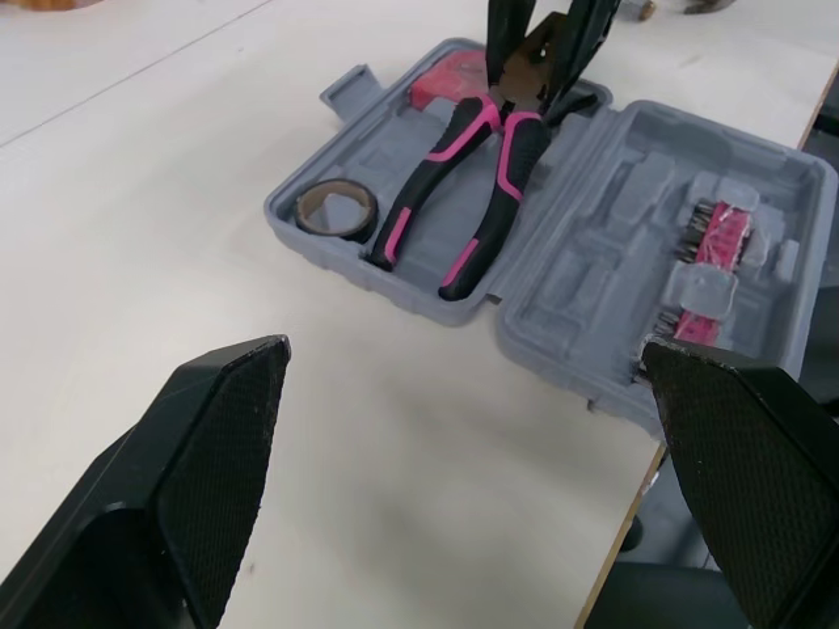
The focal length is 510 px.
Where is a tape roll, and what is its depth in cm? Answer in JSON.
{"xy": [312, 199], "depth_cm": 27.2}
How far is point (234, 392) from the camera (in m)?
0.07
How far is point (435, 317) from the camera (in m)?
0.23
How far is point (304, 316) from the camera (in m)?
0.24
